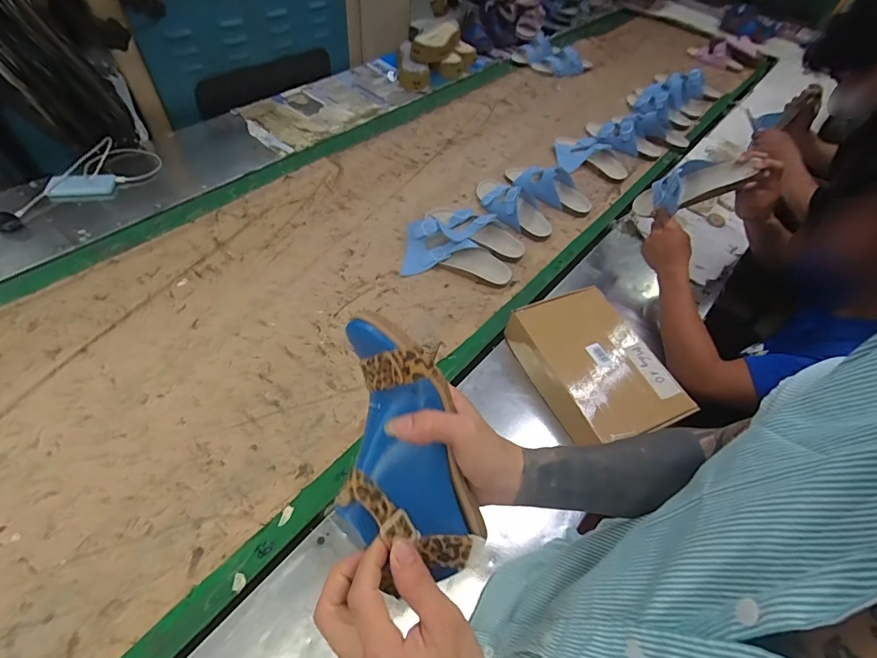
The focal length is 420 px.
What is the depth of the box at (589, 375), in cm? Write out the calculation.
Edges: (548, 299), (640, 433)
Real size ~ 30.5 cm
Size in pixels = sqrt((640 - 548)**2 + (433 - 299)**2) = 163 px
Depth = focal length * real size / size in pixels = 420 * 30.5 / 163 = 78.6 cm
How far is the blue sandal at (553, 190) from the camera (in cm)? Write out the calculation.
Edges: (505, 171), (591, 208)
Real size ~ 25.0 cm
Size in pixels = sqrt((591 - 505)**2 + (208 - 171)**2) = 94 px
Depth = focal length * real size / size in pixels = 420 * 25.0 / 94 = 111.7 cm
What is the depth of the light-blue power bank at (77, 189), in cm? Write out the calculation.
Edges: (46, 191), (117, 186)
Real size ~ 16.8 cm
Size in pixels = sqrt((117 - 46)**2 + (191 - 186)**2) = 71 px
Depth = focal length * real size / size in pixels = 420 * 16.8 / 71 = 99.4 cm
